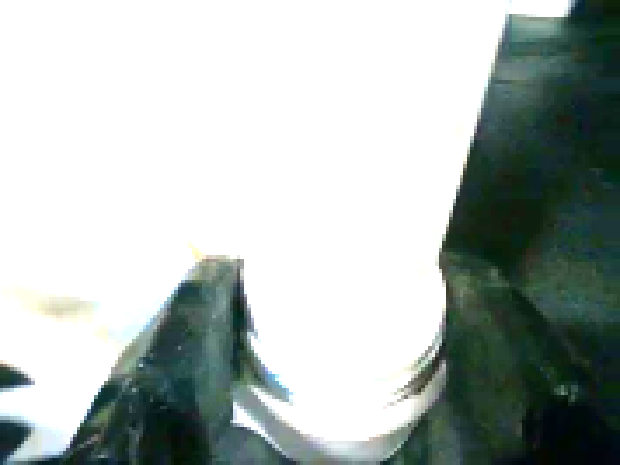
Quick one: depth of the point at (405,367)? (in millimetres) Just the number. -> 75
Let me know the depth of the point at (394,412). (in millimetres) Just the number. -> 77
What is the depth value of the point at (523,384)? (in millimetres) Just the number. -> 59
